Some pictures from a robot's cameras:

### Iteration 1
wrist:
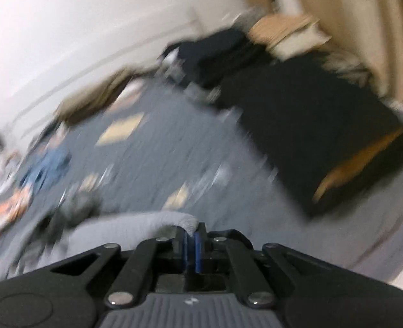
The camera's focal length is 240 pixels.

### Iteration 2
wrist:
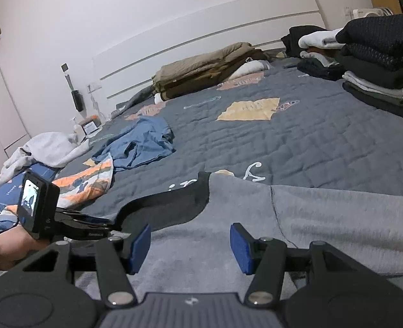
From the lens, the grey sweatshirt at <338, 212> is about 25.2 centimetres away.
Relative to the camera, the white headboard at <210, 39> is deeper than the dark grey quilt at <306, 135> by 100.0 centimetres.
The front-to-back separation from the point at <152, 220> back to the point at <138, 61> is 120.3 centimetres.
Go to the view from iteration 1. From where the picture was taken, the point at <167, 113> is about 89.2 centimetres away.
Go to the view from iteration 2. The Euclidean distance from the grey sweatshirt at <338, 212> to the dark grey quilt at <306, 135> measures 27.2 centimetres.
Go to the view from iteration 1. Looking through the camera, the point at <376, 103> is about 28.1 centimetres away.
